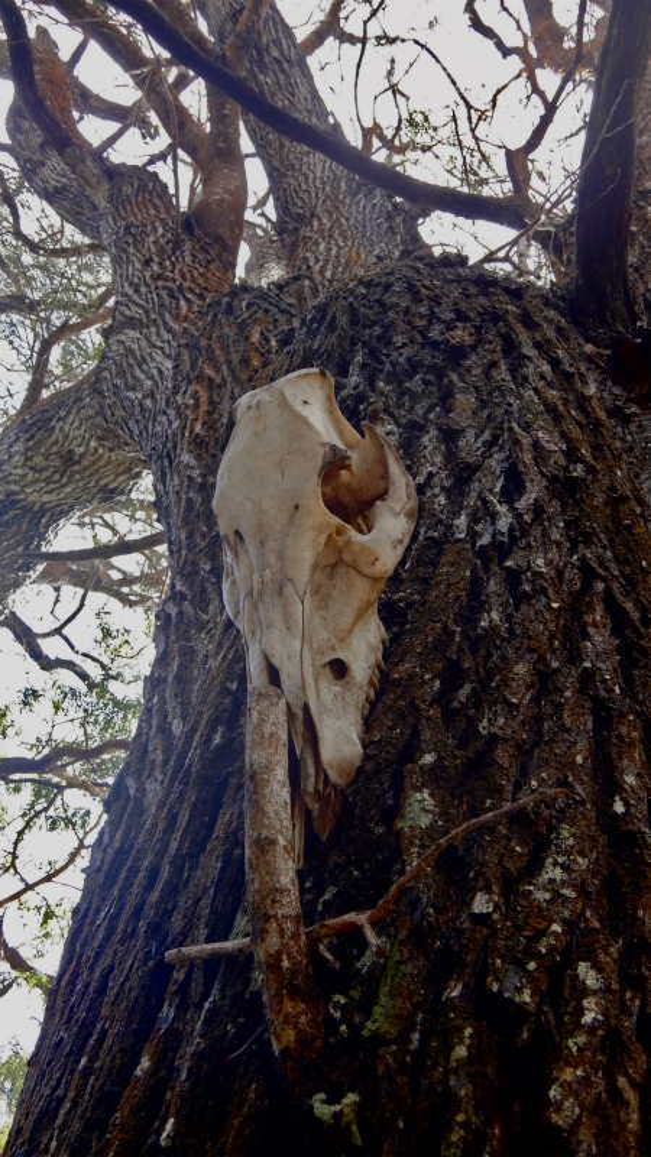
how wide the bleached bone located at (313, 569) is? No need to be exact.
Something like 16 cm.

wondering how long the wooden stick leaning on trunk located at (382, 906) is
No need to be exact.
30 cm.

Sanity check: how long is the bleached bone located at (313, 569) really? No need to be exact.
I'd say 45 cm.

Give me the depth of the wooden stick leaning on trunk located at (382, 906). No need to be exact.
It's roughly 60 cm from the lens.

